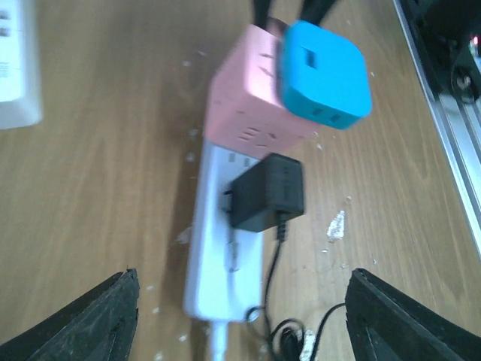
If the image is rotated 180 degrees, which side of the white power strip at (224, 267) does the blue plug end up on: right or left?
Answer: left
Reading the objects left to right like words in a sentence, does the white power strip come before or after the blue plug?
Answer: before
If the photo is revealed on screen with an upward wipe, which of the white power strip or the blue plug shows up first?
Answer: the white power strip
